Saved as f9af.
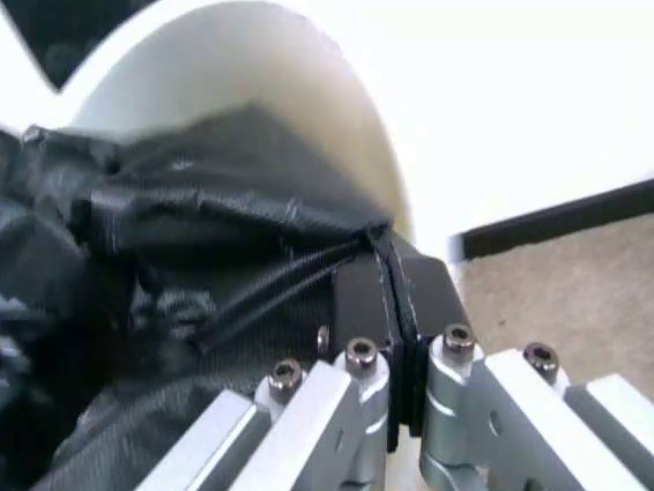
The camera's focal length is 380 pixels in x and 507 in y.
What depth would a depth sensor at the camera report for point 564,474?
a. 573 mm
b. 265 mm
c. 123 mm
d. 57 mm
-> d.
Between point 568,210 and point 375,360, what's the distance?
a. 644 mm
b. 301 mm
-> a.
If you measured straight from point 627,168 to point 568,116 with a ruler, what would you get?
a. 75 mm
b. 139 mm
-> b.
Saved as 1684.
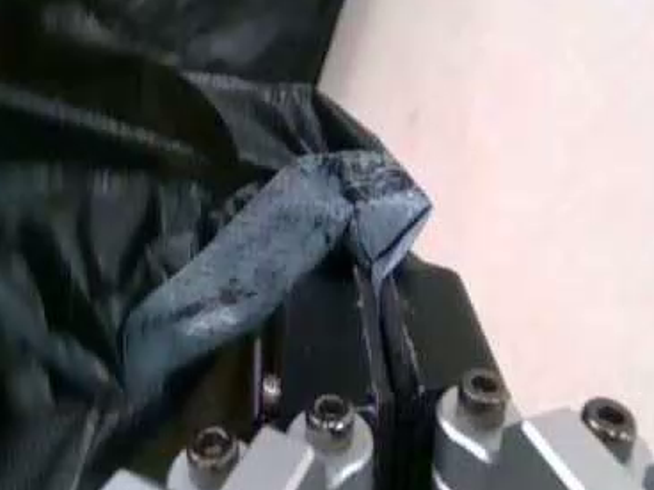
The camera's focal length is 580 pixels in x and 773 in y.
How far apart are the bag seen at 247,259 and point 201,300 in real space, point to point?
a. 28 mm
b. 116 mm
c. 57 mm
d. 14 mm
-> d.
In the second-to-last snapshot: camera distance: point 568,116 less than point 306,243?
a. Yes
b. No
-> b.
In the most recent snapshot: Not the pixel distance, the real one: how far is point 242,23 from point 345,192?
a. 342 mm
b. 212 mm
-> b.
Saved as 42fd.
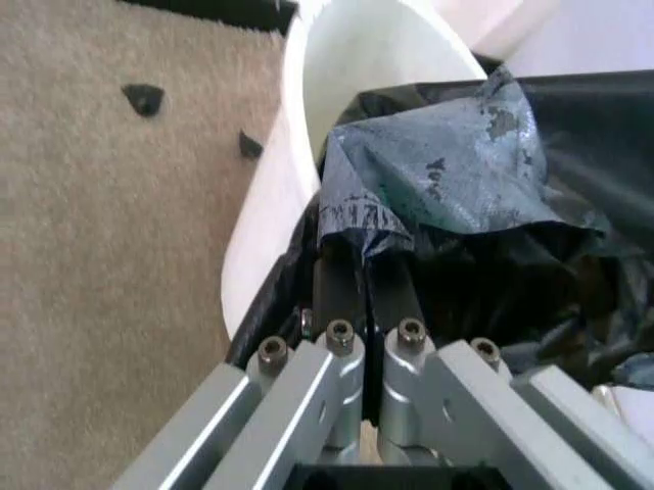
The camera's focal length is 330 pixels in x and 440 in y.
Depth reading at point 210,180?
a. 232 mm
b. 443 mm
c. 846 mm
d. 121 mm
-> b.
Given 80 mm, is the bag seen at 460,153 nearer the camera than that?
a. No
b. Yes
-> a.
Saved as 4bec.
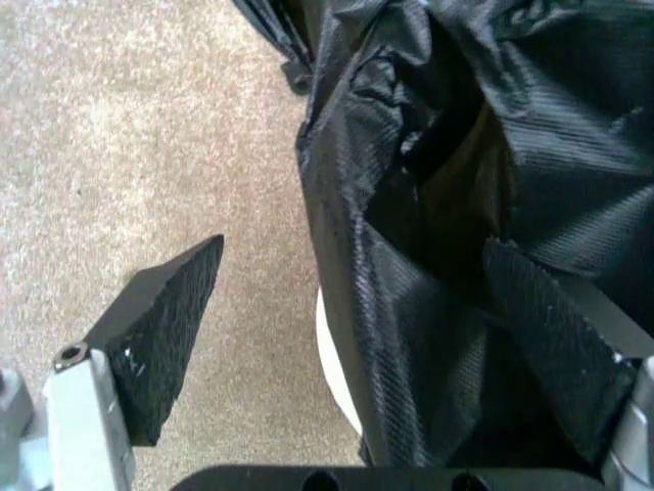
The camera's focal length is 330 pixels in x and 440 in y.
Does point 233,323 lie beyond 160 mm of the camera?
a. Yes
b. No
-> a.
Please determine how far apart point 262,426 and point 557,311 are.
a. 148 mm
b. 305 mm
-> b.
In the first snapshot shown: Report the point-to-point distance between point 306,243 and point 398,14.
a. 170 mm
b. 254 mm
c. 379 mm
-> c.
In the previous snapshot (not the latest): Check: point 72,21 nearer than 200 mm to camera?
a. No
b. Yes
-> a.
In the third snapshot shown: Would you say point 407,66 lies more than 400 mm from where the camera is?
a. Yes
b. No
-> b.
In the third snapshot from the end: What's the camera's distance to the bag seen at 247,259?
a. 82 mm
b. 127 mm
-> b.
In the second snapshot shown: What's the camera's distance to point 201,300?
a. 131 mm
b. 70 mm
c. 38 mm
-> a.
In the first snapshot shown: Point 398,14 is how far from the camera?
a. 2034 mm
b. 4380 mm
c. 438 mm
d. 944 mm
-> c.
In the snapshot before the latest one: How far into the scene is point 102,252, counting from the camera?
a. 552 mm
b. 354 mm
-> b.
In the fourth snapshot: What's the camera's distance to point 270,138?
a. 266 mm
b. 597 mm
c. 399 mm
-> c.
